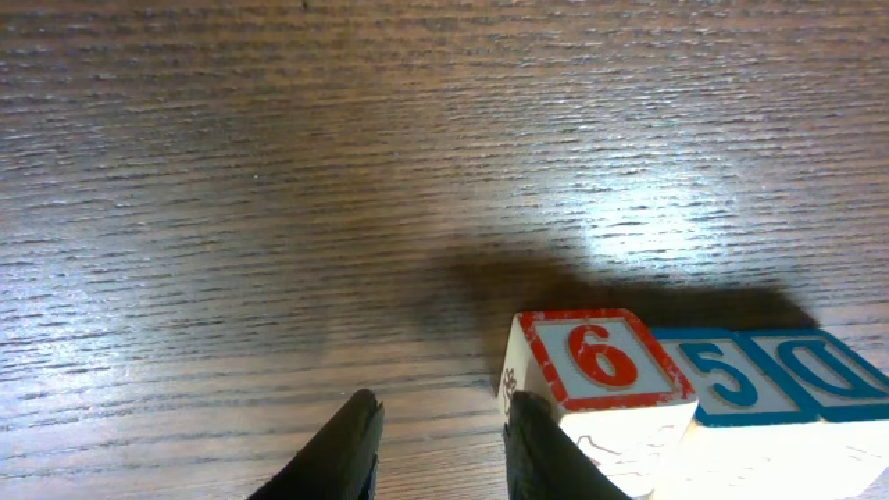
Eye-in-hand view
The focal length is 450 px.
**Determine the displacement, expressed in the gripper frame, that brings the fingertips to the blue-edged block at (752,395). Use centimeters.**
6.8 to the right, 0.2 up, 0.4 forward

